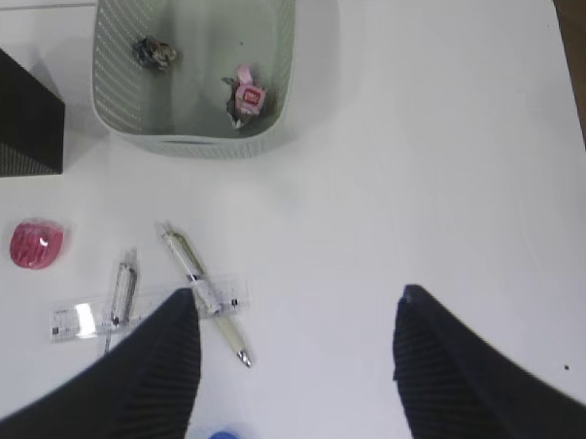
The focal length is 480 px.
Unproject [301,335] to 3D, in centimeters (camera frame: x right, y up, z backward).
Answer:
(0.8, -10.0, -41.7)

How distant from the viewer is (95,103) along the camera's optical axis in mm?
356

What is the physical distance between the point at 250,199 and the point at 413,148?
6.33 inches

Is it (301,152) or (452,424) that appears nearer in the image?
(452,424)

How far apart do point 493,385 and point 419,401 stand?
30 mm

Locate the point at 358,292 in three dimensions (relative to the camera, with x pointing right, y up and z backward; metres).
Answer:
(0.058, -0.065, -0.424)

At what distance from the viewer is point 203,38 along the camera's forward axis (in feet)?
1.512

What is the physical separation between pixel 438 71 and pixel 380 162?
110 mm

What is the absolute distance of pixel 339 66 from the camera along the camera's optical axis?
459mm

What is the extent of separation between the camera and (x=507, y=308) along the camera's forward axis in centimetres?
42.2

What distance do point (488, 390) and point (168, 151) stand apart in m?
0.359

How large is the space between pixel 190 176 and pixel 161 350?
14.25 inches

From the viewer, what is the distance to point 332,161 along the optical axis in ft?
1.454

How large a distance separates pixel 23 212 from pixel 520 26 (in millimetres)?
503

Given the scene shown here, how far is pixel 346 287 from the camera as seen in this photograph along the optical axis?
1.391 ft

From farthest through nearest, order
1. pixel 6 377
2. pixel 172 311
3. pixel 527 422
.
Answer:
1. pixel 6 377
2. pixel 172 311
3. pixel 527 422

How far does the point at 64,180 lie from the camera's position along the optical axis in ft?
1.442

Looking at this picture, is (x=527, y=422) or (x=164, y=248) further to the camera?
(x=164, y=248)

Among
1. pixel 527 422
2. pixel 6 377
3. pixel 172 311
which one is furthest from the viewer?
pixel 6 377

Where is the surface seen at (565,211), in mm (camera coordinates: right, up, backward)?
(249, 8, -436)

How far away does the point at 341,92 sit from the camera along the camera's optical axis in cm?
45.5

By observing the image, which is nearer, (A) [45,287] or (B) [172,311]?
(B) [172,311]

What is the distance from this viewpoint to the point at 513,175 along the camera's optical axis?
441mm
